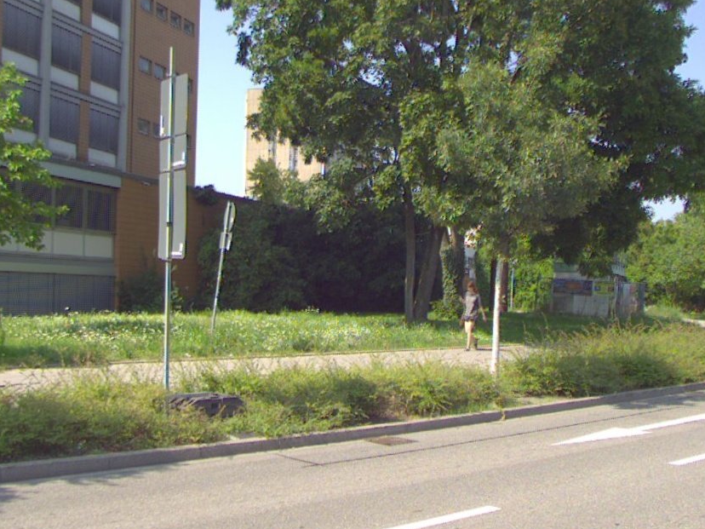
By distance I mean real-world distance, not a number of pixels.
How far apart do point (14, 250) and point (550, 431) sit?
18514 millimetres

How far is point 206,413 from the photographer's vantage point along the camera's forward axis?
29.6 ft

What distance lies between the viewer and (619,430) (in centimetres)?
1050

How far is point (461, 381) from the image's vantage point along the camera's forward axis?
38.4 ft

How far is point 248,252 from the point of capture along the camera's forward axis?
32.2m

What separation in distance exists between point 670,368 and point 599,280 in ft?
72.3

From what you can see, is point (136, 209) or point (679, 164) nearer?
point (679, 164)

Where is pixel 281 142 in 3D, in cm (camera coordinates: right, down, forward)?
(-271, -438, 3179)

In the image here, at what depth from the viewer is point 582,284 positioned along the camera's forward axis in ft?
124

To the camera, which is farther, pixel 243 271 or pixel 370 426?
pixel 243 271

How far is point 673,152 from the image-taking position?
25.3 metres

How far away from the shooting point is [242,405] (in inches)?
384

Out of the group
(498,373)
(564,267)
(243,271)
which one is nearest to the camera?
(498,373)

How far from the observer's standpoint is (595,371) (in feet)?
46.4

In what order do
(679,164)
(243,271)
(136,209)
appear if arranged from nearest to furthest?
(679,164) → (136,209) → (243,271)

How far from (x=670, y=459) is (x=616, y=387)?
19.4ft

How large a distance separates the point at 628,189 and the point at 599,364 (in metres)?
16.4

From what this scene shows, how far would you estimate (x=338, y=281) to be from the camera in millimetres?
36453

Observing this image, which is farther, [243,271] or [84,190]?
[243,271]

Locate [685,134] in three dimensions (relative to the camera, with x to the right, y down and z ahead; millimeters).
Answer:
(9411, -3539, 25049)

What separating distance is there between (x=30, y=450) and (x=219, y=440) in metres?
1.81

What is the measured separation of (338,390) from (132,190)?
20230 mm

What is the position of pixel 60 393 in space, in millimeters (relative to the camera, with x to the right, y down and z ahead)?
(-3136, 1324, 8785)
